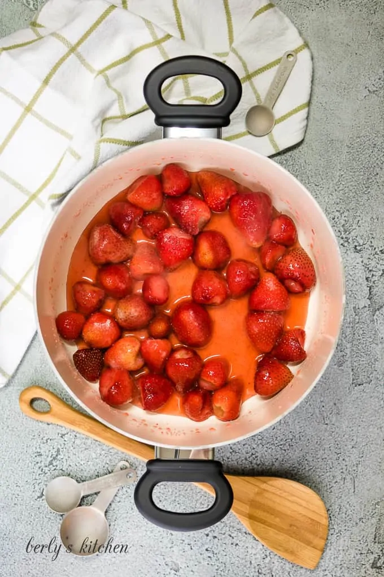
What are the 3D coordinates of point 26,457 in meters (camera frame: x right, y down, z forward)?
(-0.27, 0.27, 0.86)

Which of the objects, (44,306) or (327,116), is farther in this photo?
(327,116)

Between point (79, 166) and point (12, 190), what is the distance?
0.12 meters

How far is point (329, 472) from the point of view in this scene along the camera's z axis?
85 cm

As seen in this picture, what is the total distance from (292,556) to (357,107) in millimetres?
713

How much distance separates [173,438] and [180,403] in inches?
2.0

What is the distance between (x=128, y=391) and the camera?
73 centimetres

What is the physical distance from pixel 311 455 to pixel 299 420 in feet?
0.19

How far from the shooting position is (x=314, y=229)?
73cm

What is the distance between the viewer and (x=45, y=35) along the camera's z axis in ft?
2.57

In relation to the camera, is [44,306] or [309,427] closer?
[44,306]

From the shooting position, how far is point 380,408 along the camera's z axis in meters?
0.84

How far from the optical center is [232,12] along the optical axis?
2.58 ft

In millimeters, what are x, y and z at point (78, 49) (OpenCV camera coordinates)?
(-163, -343, 766)

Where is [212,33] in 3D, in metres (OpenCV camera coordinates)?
(0.03, -0.38, 0.79)

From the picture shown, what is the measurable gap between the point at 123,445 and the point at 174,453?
0.16 m

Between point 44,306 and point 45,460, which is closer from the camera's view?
point 44,306

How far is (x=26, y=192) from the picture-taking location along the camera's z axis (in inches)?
30.9

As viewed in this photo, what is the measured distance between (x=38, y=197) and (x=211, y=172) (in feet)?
0.85

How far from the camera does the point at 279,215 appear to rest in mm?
761

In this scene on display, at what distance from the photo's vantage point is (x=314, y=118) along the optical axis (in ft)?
2.73
